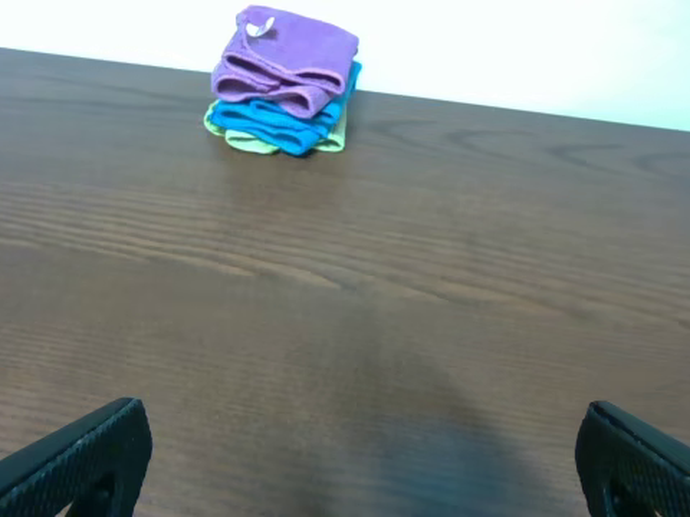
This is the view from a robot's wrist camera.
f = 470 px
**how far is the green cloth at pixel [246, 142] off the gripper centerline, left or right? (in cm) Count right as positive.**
-10.9

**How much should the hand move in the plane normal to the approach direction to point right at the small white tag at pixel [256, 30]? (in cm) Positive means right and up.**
-9.2, 7.3

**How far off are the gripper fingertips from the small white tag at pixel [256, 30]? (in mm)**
403

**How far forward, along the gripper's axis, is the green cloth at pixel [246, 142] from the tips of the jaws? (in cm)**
38.1

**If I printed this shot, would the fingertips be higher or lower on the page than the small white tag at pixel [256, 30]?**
lower

